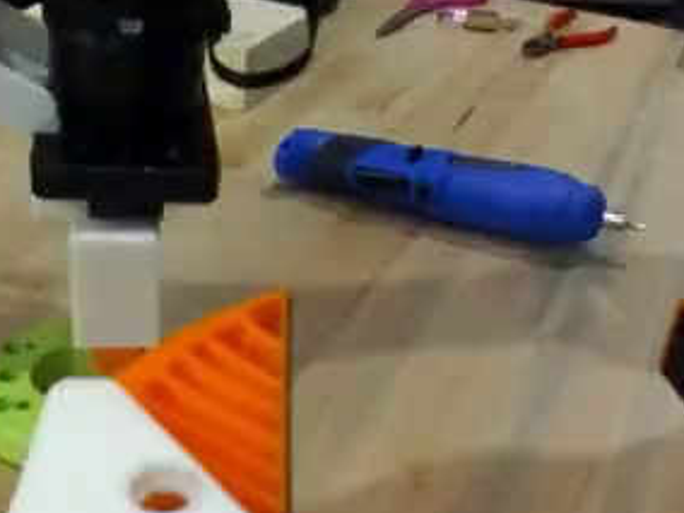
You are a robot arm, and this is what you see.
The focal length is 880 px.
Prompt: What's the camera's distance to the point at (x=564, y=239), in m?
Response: Relative to the camera, the point at (x=564, y=239) sits at a depth of 0.526m.

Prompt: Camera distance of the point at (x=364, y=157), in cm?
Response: From where the picture was taken, the point at (x=364, y=157) is about 55.2cm away.

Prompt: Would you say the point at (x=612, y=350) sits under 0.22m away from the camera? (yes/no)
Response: No.

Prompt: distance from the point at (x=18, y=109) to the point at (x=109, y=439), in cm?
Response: The point at (x=109, y=439) lies at a distance from the point at (x=18, y=109) of about 19.1cm.

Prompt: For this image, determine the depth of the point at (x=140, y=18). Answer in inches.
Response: The depth of the point at (x=140, y=18) is 10.4in.

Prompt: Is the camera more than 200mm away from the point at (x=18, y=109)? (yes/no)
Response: Yes.

